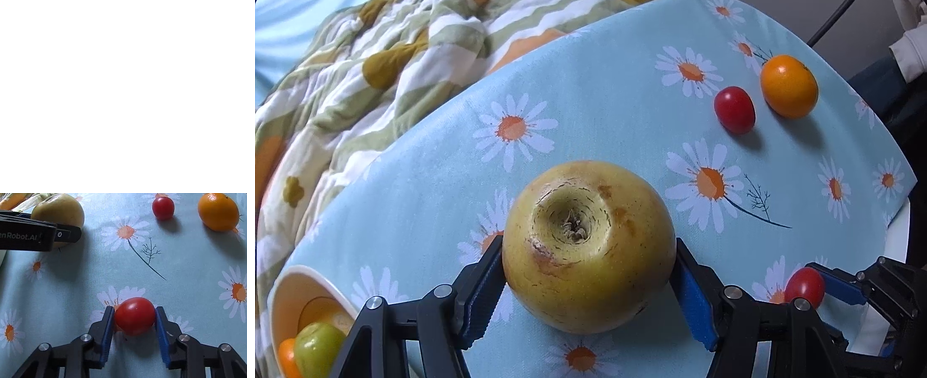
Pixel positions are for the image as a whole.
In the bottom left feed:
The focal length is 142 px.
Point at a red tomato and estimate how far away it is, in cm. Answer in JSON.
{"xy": [134, 316], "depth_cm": 10.4}
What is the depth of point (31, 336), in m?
0.12
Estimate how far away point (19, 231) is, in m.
0.07
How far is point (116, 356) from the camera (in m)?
0.11
